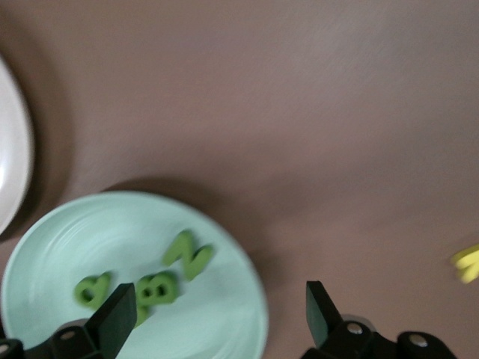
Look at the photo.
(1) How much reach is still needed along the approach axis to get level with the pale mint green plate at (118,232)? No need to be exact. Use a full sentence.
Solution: Looking down the gripper's axis, the fingertips are behind the pale mint green plate by 0.07 m.
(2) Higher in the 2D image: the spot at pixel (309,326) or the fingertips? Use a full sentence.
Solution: In the 2D image, the fingertips appear higher than the spot at pixel (309,326).
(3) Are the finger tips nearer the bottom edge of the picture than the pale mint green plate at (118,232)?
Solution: Yes.
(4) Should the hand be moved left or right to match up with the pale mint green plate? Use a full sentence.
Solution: To line up with the pale mint green plate, the gripper must shift left.
